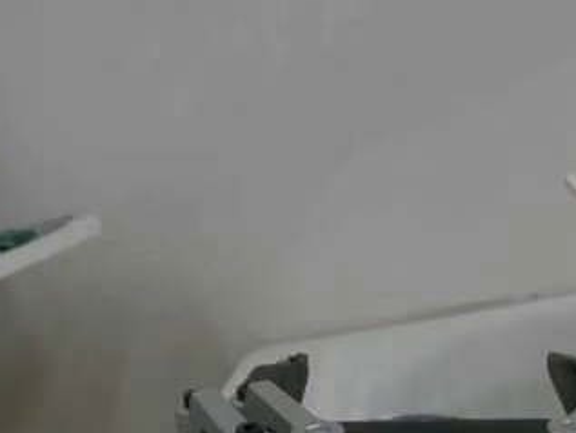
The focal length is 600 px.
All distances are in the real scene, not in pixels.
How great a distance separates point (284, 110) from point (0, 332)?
1.600ft

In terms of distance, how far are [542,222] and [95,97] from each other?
1.765 ft

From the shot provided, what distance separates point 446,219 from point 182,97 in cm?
33.3

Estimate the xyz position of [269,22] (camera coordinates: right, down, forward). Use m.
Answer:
(-0.017, -0.212, 0.673)

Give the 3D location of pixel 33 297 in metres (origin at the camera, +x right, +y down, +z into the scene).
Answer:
(-0.320, 0.104, 0.833)

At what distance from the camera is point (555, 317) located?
59.7 cm

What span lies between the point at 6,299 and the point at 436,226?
564 mm

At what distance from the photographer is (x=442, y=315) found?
0.688 m

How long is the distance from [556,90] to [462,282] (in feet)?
0.795

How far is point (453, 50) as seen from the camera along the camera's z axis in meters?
0.624

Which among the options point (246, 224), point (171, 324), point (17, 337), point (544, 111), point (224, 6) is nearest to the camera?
point (544, 111)

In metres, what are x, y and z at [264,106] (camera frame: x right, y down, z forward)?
(-0.024, -0.124, 0.696)

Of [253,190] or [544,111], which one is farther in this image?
[253,190]

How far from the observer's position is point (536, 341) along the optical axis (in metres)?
0.562

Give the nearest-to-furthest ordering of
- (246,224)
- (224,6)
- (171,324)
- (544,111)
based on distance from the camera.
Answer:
(544,111) < (224,6) < (246,224) < (171,324)

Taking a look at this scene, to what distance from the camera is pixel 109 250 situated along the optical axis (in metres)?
0.789

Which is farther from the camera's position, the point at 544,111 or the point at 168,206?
the point at 168,206

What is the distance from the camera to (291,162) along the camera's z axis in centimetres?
70.2

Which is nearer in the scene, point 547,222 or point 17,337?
point 547,222

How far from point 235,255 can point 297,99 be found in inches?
8.01

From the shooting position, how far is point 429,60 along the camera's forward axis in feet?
2.081

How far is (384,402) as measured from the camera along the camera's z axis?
541 millimetres

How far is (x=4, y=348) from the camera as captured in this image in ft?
2.836
